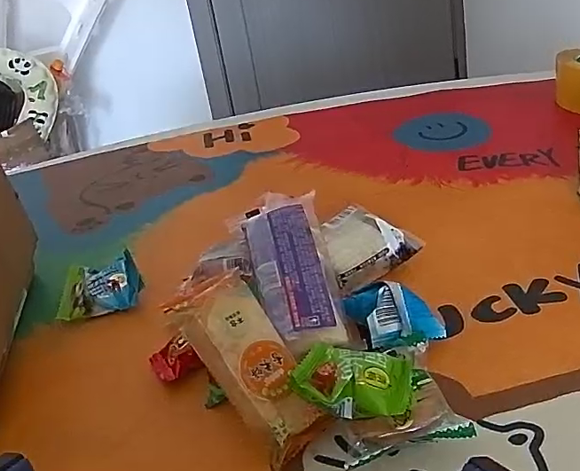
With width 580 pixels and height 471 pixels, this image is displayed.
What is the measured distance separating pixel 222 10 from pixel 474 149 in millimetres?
1593

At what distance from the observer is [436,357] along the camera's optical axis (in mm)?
371

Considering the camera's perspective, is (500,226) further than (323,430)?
Yes

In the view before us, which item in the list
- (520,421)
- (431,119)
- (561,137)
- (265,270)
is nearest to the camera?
(520,421)

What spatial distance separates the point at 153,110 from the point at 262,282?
6.072 feet

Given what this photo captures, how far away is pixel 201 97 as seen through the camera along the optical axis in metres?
2.138

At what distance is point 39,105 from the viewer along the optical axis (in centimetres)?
175.8

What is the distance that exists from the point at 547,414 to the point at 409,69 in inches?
78.27

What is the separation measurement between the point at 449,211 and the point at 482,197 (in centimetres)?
3.5

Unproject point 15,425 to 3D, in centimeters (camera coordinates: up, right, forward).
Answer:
(-11.4, -16.7, 36.8)

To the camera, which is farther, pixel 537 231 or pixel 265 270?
pixel 537 231

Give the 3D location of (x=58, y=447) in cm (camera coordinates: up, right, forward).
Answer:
(-12.0, -13.2, 35.0)

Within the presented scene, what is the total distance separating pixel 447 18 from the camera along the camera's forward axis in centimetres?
209.6

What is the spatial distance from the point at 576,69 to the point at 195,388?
0.493m

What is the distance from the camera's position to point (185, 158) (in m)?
0.658

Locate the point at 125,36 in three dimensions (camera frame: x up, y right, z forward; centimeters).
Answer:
(63.8, -51.0, 199.5)

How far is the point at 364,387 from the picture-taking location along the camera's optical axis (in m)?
0.300

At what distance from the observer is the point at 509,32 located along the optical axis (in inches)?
68.36

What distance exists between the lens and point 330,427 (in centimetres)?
33.7

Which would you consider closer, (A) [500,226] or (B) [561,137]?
(A) [500,226]

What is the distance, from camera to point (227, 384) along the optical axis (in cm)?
32.1

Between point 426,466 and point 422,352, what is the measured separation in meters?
0.071

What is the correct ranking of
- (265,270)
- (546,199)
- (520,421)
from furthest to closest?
(546,199) → (265,270) → (520,421)
